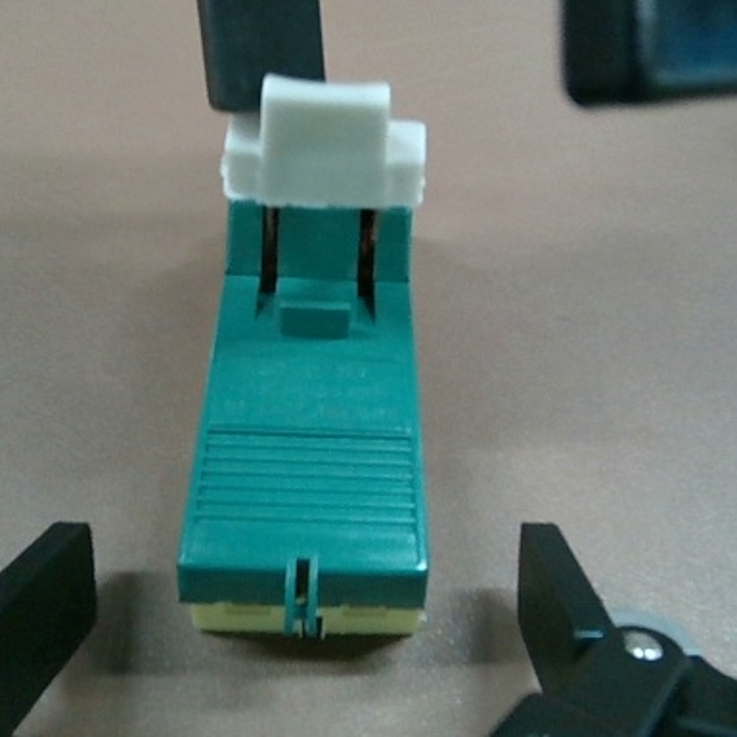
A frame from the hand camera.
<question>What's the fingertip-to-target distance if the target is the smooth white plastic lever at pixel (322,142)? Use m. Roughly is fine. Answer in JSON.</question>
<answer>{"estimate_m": 0.09}</answer>
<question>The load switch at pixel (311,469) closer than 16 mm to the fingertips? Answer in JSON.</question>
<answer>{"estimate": false}</answer>
